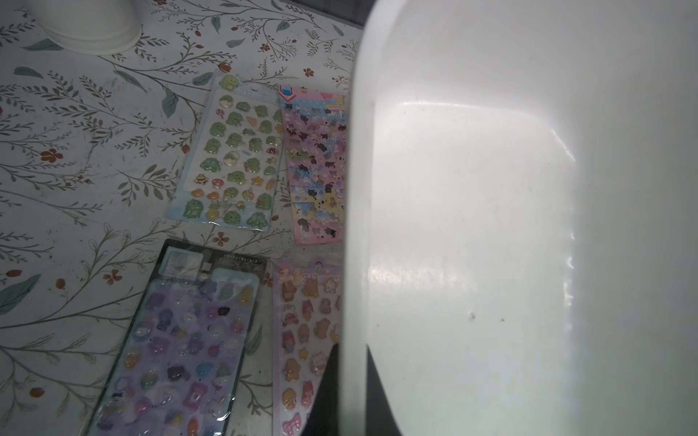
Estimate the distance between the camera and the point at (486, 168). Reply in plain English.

The point at (486, 168) appears at a camera distance of 131 millimeters.

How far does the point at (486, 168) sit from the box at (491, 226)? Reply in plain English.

The segment joining the box at (491, 226) and the point at (486, 168) has a length of 29 millimeters.

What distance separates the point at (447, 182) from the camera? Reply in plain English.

The distance between the lens and the point at (447, 182) is 126 millimeters.

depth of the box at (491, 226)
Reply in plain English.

Looking through the camera, the box at (491, 226) is about 131 millimeters away.

